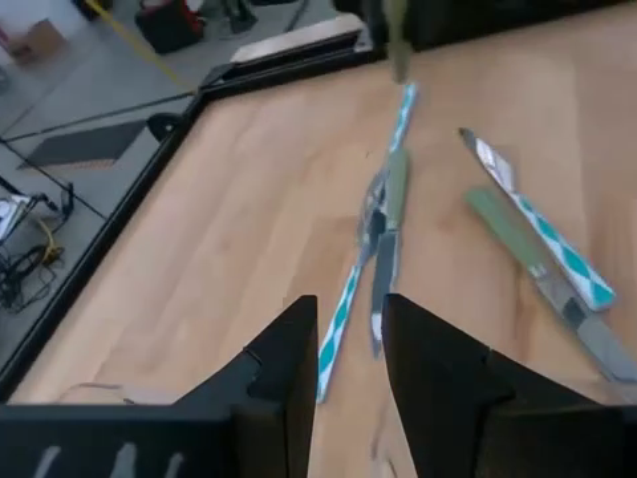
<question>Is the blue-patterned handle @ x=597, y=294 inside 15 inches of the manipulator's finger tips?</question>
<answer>yes</answer>
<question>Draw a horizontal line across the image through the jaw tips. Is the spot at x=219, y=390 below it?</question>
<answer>Yes.</answer>
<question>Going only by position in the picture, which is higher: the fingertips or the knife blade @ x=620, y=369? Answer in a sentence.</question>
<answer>In the picture, the fingertips appear higher than the knife blade @ x=620, y=369.</answer>
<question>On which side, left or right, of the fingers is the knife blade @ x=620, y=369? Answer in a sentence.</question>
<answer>With respect to the fingers, the knife blade @ x=620, y=369 is located on the right.</answer>
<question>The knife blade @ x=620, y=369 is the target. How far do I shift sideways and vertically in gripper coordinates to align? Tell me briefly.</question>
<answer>Move 170 millimeters right and 97 millimeters down.</answer>
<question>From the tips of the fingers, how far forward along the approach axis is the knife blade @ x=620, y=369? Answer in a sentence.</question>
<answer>The fingertips would draw level with the knife blade @ x=620, y=369 after a forward move of 111 millimeters.</answer>
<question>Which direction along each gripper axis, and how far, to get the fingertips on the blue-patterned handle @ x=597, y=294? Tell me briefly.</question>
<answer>You'd move 174 millimeters right, 67 millimeters down and 148 millimeters forward.</answer>
